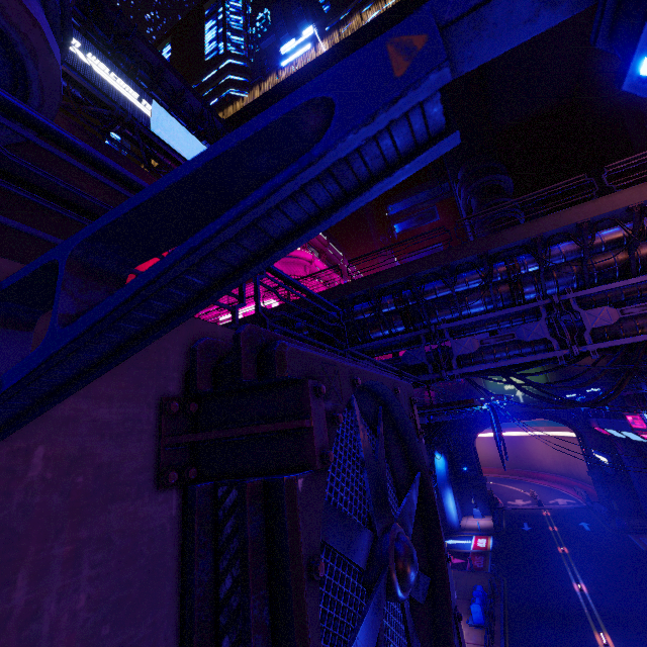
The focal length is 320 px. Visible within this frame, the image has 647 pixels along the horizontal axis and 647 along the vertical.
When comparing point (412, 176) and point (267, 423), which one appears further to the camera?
point (412, 176)

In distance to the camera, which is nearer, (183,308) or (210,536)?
(183,308)

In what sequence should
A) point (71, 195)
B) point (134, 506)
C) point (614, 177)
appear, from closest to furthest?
point (134, 506), point (71, 195), point (614, 177)

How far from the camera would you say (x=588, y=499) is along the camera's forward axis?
137ft

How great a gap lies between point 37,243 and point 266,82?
83.7 meters

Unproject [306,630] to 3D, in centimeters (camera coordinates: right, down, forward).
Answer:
(-9, 171, 180)

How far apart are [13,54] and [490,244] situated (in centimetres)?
1424

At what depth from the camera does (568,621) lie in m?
19.6

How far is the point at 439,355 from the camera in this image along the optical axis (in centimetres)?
1535

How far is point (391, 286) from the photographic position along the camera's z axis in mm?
15672

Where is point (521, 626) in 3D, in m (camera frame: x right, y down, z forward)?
(12.03, 18.43, 19.69)

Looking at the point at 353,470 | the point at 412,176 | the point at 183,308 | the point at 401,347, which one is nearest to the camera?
the point at 183,308

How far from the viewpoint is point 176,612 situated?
214 centimetres

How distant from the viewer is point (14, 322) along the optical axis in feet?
3.97

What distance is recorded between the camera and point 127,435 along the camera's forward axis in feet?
7.07

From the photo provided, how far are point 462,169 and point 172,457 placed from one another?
63.1 meters

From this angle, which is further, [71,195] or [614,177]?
[614,177]

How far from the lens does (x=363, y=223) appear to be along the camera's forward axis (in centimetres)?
6669

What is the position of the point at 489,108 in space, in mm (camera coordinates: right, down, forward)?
(32273, -41691, 62781)

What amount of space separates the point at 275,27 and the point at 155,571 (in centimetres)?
10509

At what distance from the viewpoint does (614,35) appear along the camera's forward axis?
512 millimetres

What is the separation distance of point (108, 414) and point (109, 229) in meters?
1.70

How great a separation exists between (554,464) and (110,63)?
7826 cm
